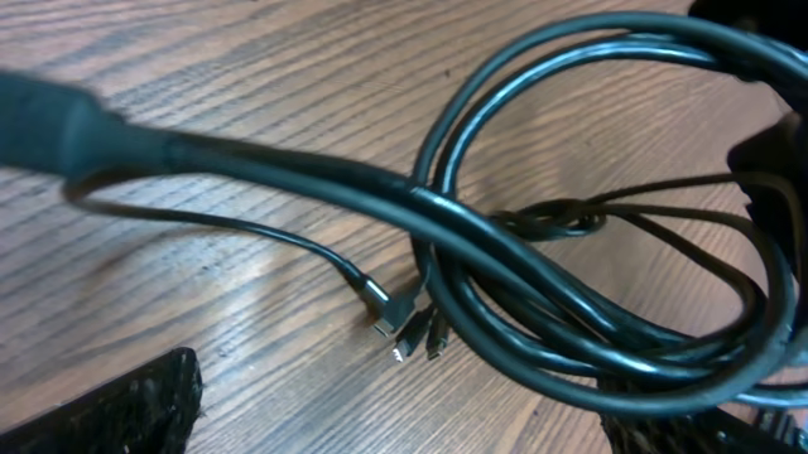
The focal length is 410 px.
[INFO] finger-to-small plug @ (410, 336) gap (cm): 13.2
